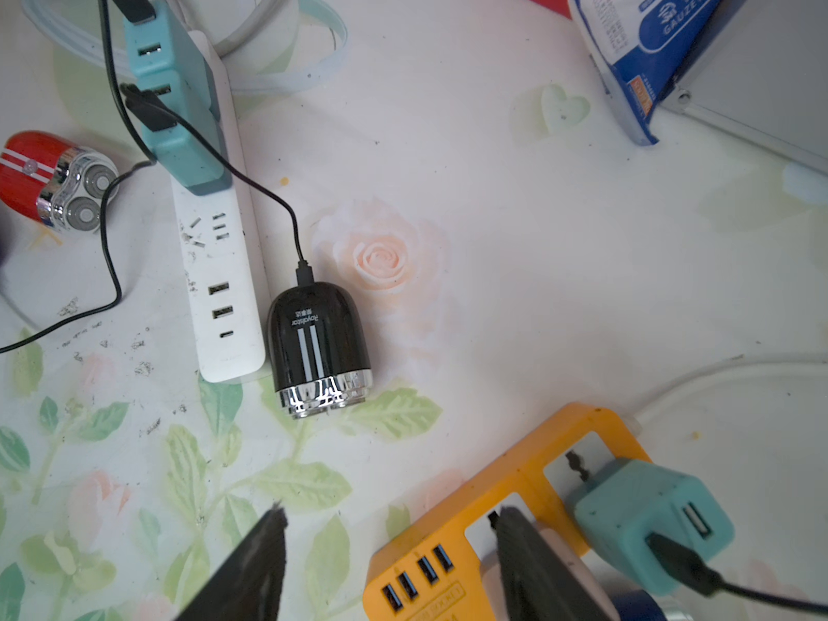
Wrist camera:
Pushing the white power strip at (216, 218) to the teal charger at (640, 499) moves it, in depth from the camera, closer
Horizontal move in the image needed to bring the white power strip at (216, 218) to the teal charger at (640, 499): right.
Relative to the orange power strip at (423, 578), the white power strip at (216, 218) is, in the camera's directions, 0.126 m left, 0.181 m up and 0.042 m forward.
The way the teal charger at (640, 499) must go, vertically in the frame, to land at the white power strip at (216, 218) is up.
